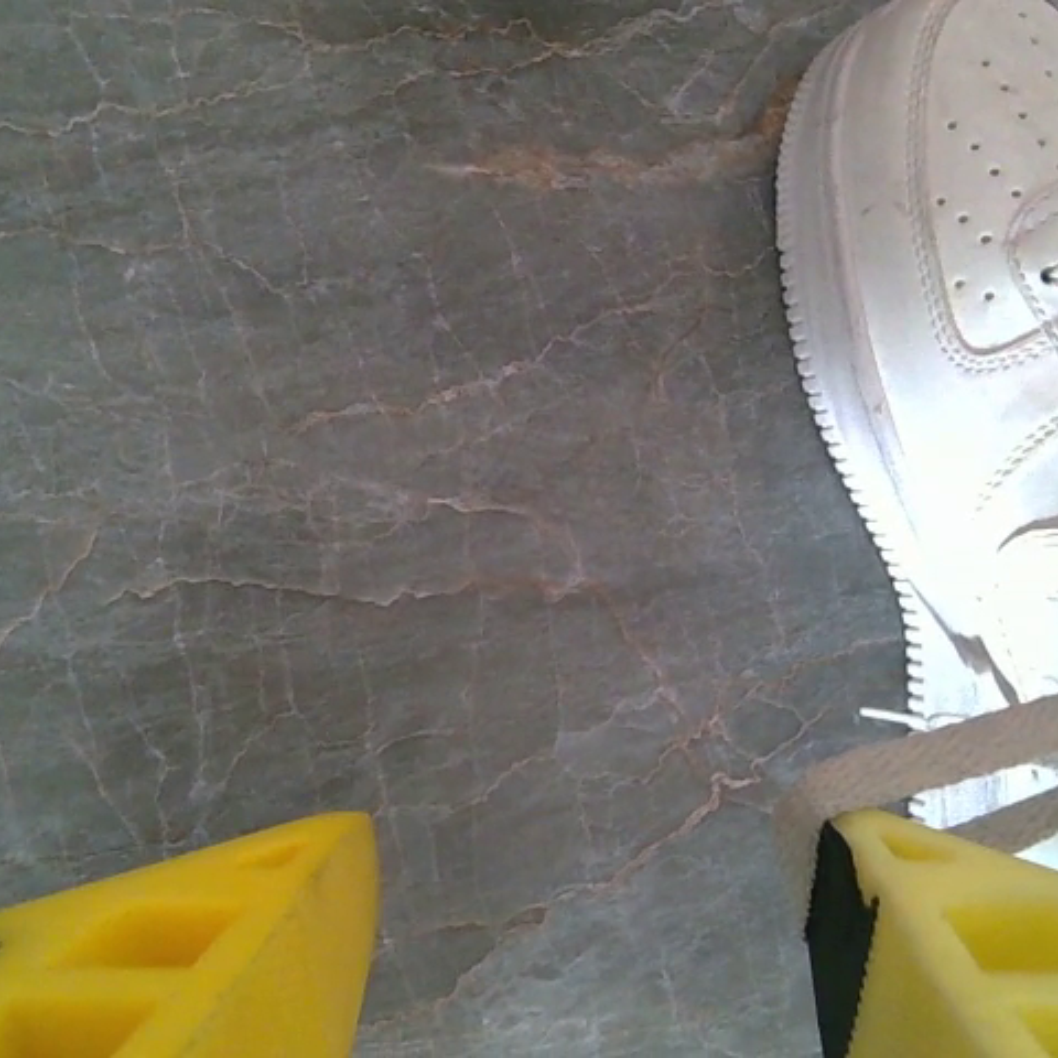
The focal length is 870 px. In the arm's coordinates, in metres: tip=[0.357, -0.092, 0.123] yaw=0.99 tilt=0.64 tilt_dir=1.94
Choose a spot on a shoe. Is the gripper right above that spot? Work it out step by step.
Shoe: pixel (1028, 375)
Spot straight below the gripper: (397, 710)
Gap right in the image ≈ 0.123 m
Gap up in the image ≈ 0.071 m
Image right, in the arm's axes = (cos(yaw), sin(yaw)) = (cos(0.99), sin(0.99)) = (0.549, 0.836)
Image up, in the arm's axes = (-sin(yaw), cos(yaw)) = (-0.836, 0.549)
Move = gap right × image right + gap up × image up = 0.123 × (0.549, 0.836) + 0.071 × (-0.836, 0.549) = (0.008, 0.142) m
Goal = tip + move = (0.357, -0.092) + (0.008, 0.142) = (0.365, 0.050) m
Length of the move = √(0.008² + 0.142²) = 0.142 m
Lined up (within 0.02 m)? 0.142 ≥ 0.02, so no
